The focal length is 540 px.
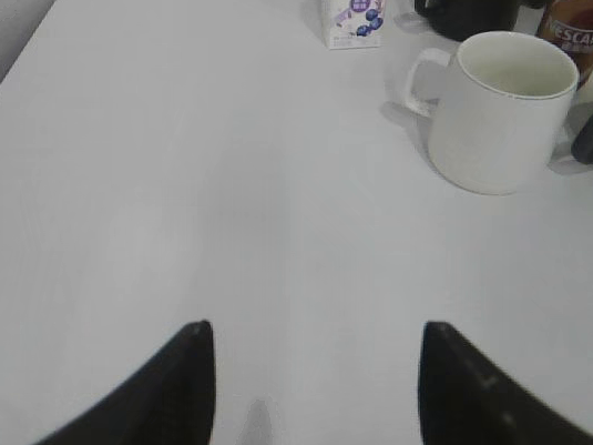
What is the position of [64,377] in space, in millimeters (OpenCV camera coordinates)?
(-127, 85, 305)

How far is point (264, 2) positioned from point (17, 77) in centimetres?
25.9

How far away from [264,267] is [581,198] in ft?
0.789

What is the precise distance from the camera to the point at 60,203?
39.0 centimetres

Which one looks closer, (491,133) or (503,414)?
(503,414)

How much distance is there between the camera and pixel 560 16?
45.0 centimetres

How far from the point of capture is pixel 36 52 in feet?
1.695

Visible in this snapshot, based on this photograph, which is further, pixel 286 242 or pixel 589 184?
pixel 589 184

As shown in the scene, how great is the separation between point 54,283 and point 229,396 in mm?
136

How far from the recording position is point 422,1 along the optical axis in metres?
0.522

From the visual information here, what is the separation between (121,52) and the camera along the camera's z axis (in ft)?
1.704

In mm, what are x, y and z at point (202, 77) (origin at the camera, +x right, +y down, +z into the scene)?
(-86, -132, 496)

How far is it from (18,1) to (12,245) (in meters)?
0.331

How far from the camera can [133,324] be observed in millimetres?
327

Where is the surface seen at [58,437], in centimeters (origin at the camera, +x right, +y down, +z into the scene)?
(-3.3, 2.9, 7.6)

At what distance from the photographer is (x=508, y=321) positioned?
332 millimetres

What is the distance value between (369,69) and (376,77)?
13mm

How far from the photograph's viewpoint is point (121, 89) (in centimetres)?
48.1

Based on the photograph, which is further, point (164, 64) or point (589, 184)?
point (164, 64)

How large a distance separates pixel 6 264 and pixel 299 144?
22.4cm

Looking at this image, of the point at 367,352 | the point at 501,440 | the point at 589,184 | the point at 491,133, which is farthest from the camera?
the point at 589,184

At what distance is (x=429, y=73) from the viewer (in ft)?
1.672

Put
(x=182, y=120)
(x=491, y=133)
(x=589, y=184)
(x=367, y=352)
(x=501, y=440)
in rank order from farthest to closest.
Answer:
(x=182, y=120) > (x=589, y=184) > (x=491, y=133) > (x=367, y=352) > (x=501, y=440)
